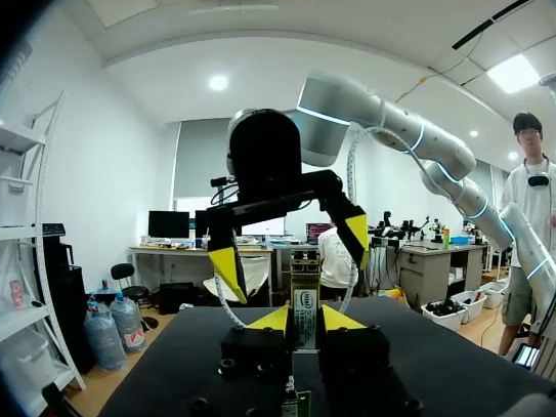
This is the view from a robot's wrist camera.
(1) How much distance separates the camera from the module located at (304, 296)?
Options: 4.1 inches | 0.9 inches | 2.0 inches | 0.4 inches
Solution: 4.1 inches
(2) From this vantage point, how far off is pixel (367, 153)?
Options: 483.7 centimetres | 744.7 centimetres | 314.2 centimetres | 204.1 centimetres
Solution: 314.2 centimetres
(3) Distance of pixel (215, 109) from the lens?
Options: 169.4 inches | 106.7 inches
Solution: 106.7 inches
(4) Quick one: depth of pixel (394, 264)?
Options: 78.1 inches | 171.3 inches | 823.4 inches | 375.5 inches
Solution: 78.1 inches
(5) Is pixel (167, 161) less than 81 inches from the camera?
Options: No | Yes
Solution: No
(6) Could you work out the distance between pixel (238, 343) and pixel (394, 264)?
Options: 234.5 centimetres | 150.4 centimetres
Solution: 234.5 centimetres
